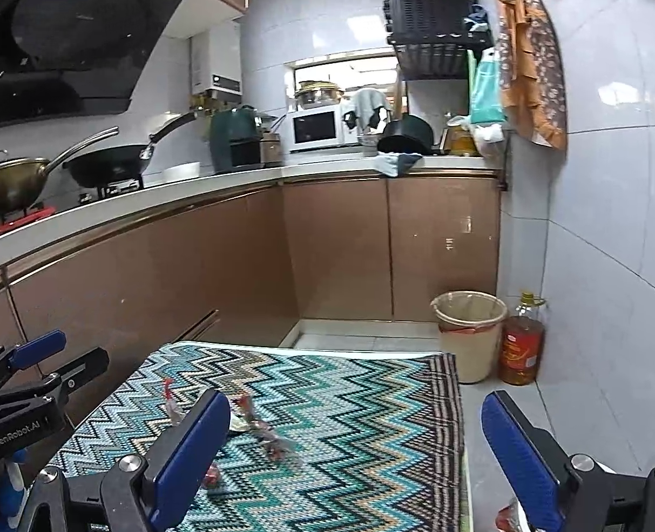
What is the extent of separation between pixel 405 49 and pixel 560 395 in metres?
1.40

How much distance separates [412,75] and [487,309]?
1266 mm

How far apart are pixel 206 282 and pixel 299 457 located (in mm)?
679

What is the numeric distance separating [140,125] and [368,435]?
1.53m

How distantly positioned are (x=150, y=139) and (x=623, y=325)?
4.407 feet

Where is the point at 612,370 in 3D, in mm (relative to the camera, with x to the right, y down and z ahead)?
(632, 216, 509)

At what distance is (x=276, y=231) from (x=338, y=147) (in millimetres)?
756

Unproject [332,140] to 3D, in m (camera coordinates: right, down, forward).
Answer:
(0.021, -0.721, 1.815)

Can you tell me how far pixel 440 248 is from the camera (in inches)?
51.58

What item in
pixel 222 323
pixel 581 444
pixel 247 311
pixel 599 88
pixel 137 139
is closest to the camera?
pixel 599 88

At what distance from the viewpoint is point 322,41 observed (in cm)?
169.7

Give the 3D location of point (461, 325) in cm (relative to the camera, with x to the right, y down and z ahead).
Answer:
(44.2, 19.3, 102.2)

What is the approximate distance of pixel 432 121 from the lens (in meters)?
1.67

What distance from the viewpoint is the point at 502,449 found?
8.2 cm

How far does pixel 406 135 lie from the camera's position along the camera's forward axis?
49.48 inches

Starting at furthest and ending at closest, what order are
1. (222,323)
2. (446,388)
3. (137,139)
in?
(137,139) > (222,323) > (446,388)

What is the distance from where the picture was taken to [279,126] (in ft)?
6.21

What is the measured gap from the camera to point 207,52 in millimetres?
1438

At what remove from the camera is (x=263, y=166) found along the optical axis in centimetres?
162.7

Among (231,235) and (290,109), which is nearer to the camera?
(231,235)

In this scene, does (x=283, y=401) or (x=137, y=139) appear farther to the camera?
(x=137, y=139)

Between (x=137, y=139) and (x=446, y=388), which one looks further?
(x=137, y=139)

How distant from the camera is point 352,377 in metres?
0.50
